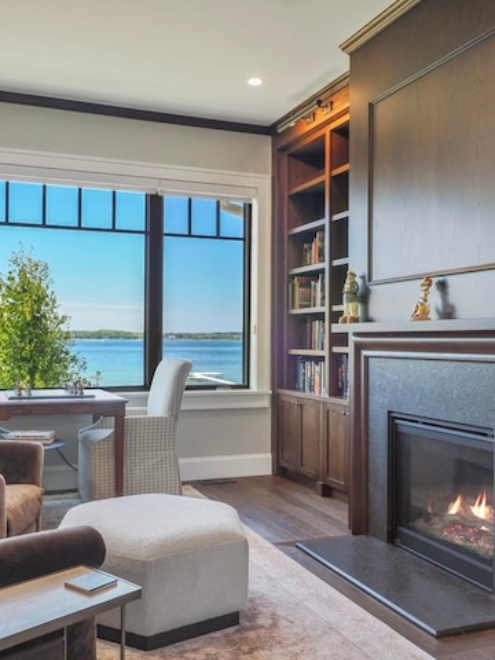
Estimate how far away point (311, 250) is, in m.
4.777
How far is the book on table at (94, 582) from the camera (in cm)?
161.7
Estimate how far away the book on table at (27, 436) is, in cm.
400.0
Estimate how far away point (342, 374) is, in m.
4.363
